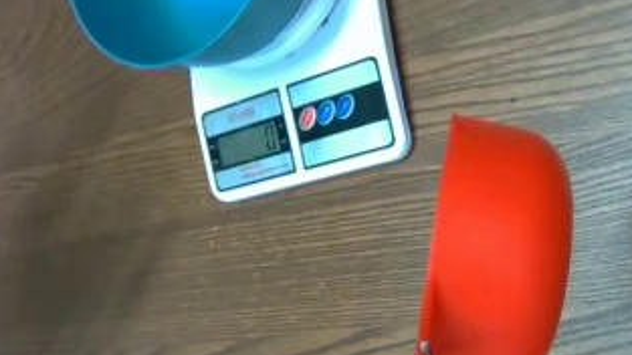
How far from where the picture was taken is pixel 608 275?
0.324 meters

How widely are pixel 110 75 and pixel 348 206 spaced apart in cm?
24.9

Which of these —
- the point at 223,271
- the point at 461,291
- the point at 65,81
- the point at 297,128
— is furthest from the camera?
the point at 65,81

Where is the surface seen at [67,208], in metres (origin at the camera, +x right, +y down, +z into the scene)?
(-0.197, 0.026, 0.580)

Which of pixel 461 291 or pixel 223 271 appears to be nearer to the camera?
pixel 461 291

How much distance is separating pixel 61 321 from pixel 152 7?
0.915ft

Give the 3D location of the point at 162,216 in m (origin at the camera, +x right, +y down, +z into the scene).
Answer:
(-0.110, 0.029, 0.517)

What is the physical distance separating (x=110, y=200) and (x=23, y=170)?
11.3 centimetres

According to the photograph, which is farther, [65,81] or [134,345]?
[65,81]

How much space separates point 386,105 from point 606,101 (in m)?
0.127

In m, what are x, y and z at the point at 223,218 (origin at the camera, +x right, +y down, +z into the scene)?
(-0.062, 0.029, 0.482)

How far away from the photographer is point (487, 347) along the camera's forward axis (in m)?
0.119

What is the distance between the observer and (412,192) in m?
0.395

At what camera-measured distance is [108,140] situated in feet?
1.829

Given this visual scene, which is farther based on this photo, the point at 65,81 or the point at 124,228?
the point at 65,81

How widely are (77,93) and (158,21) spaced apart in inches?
6.64

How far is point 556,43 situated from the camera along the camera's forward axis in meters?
0.348

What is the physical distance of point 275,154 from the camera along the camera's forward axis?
17.20 inches

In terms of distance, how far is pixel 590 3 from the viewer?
0.338 m

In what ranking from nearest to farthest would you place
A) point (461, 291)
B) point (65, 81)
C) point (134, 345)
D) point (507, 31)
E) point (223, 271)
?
point (461, 291) → point (507, 31) → point (223, 271) → point (134, 345) → point (65, 81)

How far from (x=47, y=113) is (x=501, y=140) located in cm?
54.1

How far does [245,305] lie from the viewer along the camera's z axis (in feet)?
1.531

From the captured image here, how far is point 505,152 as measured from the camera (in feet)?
0.418
